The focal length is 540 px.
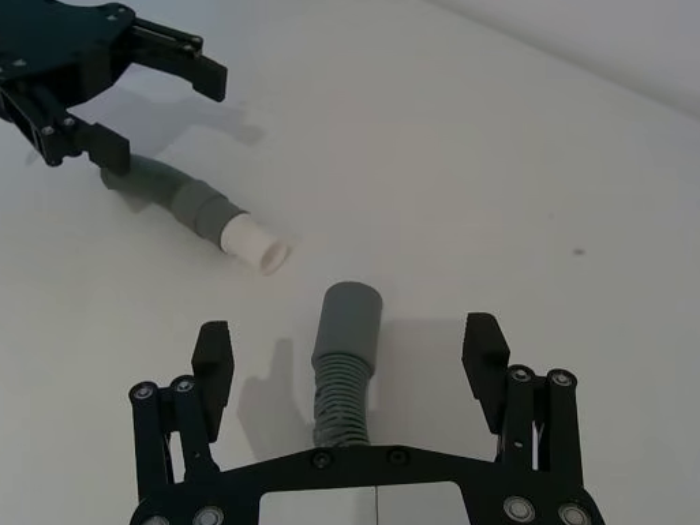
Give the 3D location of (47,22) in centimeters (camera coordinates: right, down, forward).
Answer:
(-15.6, -12.4, 27.1)

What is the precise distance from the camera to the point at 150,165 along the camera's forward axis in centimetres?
30.6

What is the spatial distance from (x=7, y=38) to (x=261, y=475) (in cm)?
26.0

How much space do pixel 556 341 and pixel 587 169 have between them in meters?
0.116

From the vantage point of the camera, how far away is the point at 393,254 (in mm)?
279

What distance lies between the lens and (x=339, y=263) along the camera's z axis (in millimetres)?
278

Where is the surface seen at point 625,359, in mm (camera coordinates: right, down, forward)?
(119, 42, 234)

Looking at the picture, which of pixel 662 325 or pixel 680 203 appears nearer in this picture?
pixel 662 325

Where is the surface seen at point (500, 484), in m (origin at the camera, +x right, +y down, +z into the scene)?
(0.031, 0.046, 0.111)

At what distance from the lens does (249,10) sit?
0.452 metres

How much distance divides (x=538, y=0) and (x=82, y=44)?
31.2cm

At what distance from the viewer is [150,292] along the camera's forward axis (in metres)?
0.275

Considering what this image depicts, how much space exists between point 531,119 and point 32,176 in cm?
32.1

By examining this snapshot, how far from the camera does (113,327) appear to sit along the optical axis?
0.263 metres

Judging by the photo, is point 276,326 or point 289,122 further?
point 289,122

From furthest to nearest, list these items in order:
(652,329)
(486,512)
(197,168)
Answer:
(197,168)
(652,329)
(486,512)

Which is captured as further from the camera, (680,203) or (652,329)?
(680,203)

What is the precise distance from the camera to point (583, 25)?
1.252 ft

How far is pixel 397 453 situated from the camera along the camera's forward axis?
118 millimetres

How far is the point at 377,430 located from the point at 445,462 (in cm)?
10.9

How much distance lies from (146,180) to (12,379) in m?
0.125

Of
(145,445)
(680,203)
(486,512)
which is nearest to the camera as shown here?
(486,512)

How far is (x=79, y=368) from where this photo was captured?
0.250m
